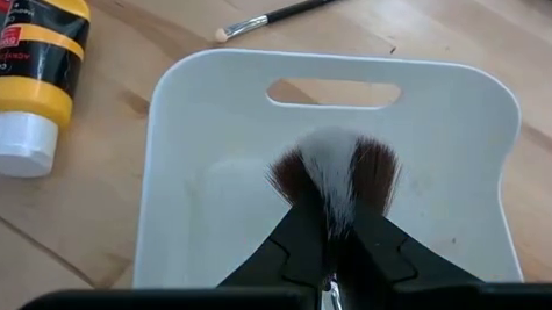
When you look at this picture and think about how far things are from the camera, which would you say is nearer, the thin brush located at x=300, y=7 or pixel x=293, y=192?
pixel x=293, y=192
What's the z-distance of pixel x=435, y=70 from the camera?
14.3 cm
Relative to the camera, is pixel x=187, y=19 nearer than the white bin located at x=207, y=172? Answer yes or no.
no
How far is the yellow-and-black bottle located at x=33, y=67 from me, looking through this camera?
17.8 cm
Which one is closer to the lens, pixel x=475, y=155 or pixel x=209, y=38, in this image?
pixel x=475, y=155
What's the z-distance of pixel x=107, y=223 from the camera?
18.4 cm
